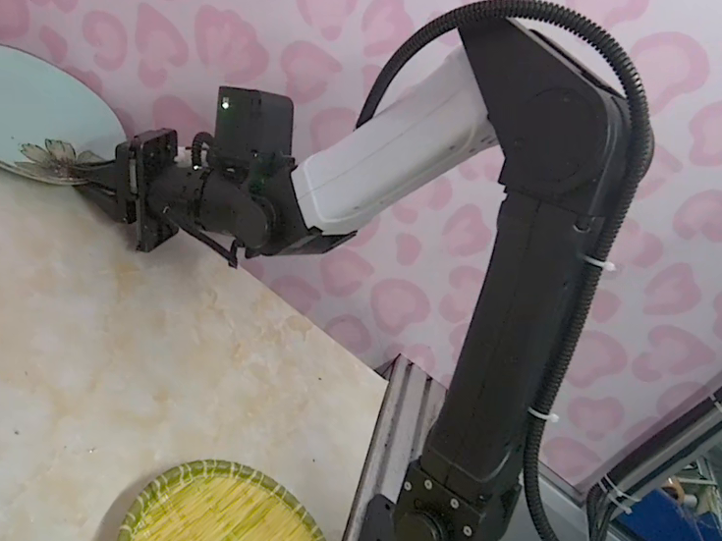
the point at (25, 176) range from camera: 61.1 cm
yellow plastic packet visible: false
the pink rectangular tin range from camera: not in this picture
pale blue plate position in the image: (14, 116)
